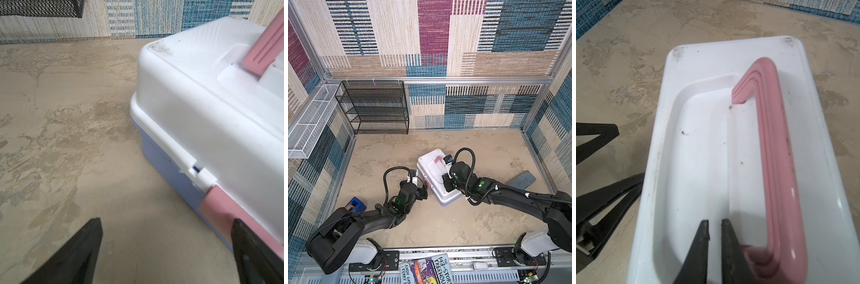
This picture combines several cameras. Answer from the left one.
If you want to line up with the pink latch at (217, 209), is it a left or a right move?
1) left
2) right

2

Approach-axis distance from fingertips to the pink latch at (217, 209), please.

0.4 inches

